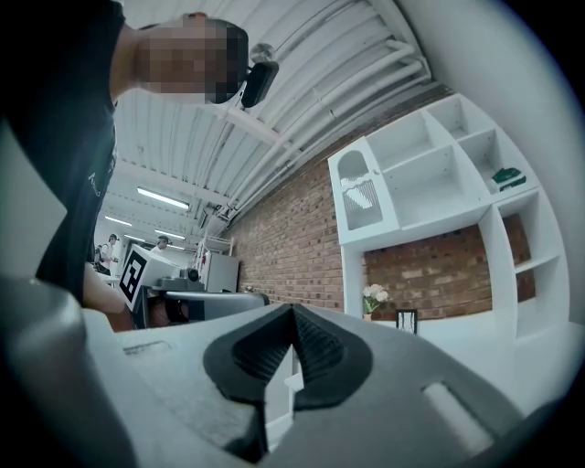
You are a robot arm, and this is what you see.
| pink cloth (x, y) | not in frame |
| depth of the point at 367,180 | 0.7 m |
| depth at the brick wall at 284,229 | 1.8 m |
